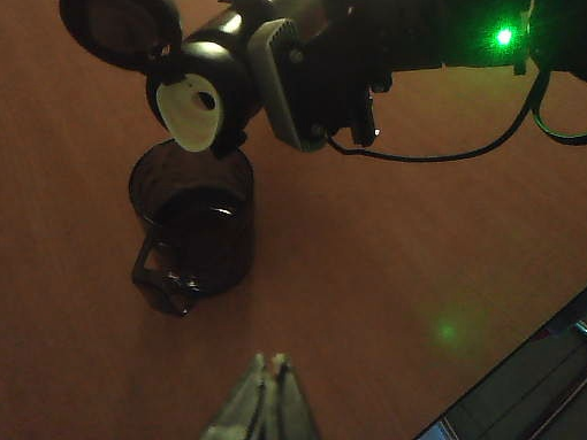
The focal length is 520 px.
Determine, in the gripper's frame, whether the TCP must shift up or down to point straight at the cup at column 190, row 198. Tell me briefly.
You'd move down.
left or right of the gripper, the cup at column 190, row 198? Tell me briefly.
Left, judging by the image.
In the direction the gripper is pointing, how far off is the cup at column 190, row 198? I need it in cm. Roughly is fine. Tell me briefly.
26cm along the approach axis.
